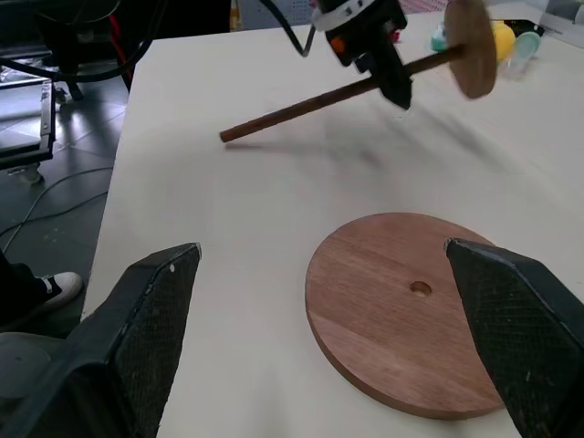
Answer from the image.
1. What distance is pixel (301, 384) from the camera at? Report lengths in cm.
18.8
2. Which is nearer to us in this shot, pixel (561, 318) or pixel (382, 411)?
pixel (561, 318)
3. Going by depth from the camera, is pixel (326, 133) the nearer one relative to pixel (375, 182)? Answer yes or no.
no
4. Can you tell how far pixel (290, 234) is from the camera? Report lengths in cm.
26.8
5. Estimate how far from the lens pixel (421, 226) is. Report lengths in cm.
25.9
